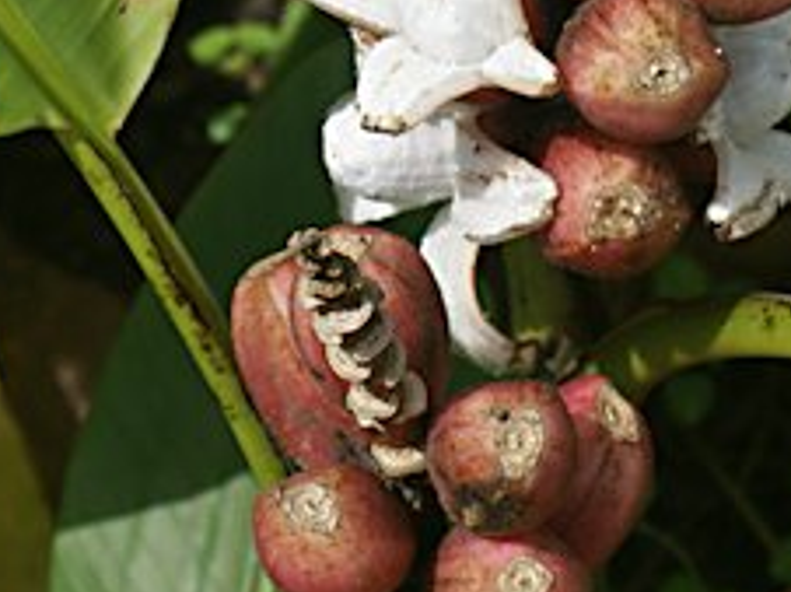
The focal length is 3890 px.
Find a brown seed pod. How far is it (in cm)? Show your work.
Location: (341, 345)
Opposite edges: (334, 464), (344, 225)
Apparent size = sqrt((344 - 334)^2 + (464 - 225)^2) = 239 px
Actual size ≈ 4.5 cm
Depth = focal length * actual size / apparent size = 3890 * 4.5 / 239 = 73.2 cm
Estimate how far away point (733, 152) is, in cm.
77.4
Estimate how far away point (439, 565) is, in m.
0.750
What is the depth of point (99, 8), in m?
0.810
